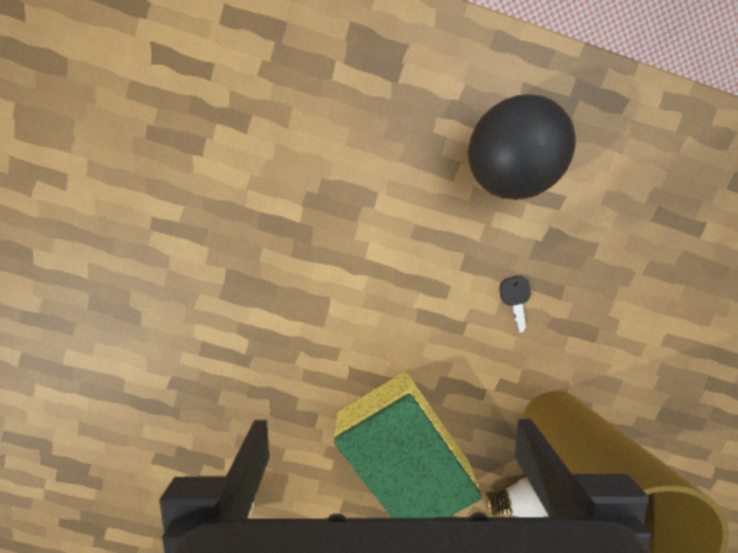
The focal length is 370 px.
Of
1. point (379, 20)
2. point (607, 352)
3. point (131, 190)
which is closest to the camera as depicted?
point (379, 20)

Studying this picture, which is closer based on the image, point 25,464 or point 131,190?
point 131,190

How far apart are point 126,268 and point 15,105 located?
0.117m

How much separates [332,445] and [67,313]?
0.213 m

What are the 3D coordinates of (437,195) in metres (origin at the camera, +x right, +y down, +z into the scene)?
(0.045, -0.054, 0.245)

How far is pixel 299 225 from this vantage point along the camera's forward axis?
0.814ft

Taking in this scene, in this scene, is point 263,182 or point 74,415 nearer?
point 263,182

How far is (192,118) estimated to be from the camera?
23.3 centimetres

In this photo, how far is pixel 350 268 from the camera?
0.255 meters

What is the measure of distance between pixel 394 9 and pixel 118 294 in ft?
0.849

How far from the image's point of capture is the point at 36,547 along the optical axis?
30.4 centimetres

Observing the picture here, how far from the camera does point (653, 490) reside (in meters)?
0.174

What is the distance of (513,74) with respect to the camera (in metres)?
0.229

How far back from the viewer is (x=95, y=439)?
0.282 m

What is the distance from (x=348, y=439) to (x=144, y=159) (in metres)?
0.225

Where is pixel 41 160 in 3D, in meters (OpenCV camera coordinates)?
(-0.211, -0.075, 0.238)

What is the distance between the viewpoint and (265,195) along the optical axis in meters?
0.244

